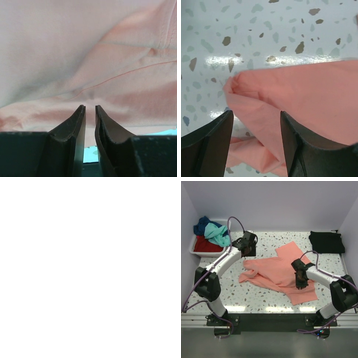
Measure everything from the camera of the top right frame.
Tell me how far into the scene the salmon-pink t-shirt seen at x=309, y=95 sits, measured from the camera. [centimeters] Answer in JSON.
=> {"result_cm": 28.9}
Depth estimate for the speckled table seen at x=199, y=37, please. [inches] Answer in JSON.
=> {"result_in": 10.5}
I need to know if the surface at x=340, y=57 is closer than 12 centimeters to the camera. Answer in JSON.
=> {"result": false}
